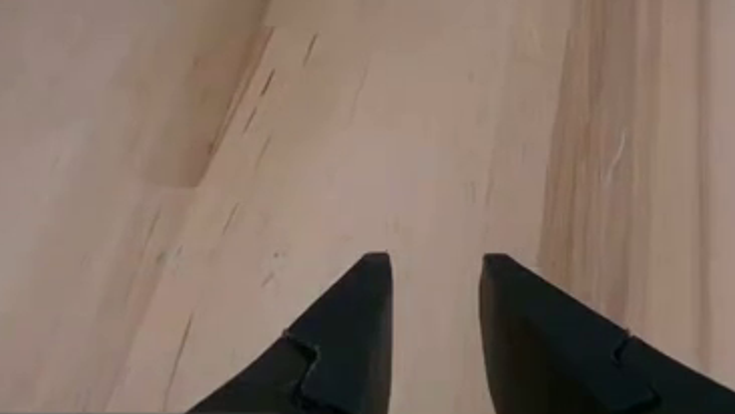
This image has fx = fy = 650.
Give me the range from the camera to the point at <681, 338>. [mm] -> The depth is 189mm.
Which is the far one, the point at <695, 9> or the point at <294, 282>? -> That would be the point at <695, 9>.
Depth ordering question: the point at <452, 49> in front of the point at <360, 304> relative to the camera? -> no
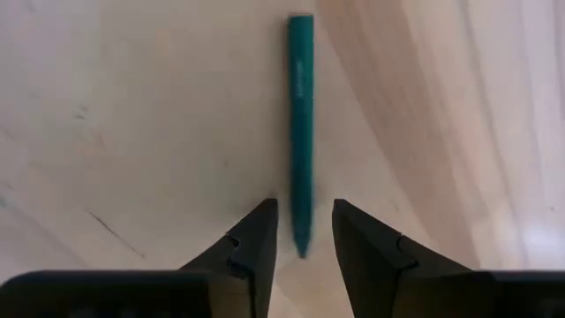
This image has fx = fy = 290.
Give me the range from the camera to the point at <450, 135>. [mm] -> The depth is 117mm.
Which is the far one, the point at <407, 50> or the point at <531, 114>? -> That would be the point at <531, 114>.
